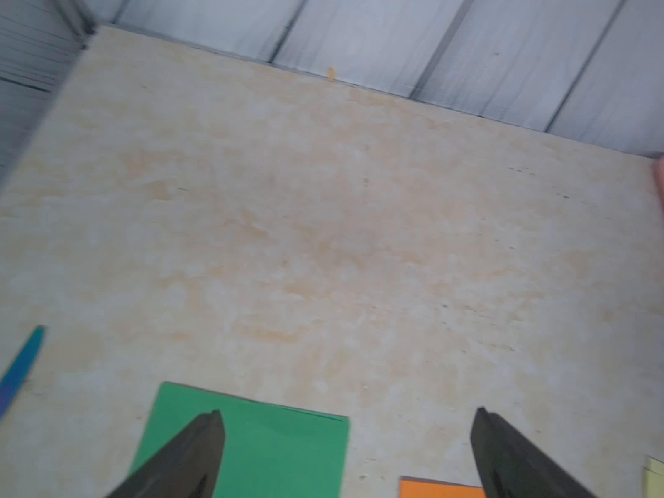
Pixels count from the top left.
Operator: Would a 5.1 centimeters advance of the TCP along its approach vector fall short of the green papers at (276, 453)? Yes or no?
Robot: Yes.
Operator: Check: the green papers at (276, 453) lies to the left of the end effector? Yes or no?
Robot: Yes.
